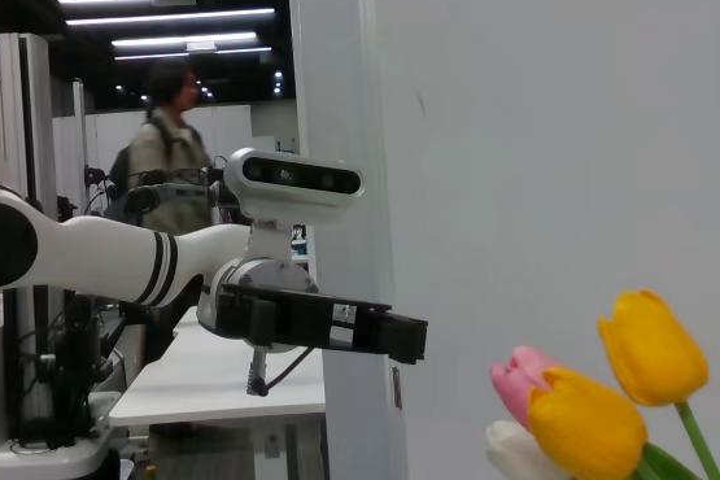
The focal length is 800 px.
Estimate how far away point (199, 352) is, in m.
1.84
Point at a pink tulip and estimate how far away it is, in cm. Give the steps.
Position in the image: (519, 376)
Edge pixels: (506, 406), (535, 349)
Size in the image = √((535 - 506)² + (406 - 349)²) = 64 px
Real size ≈ 2.9 cm
Distance from the camera = focal length · real size / size in the image = 800 · 2.9 / 64 = 36.2 cm
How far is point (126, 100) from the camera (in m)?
7.06
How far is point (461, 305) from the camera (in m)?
0.84
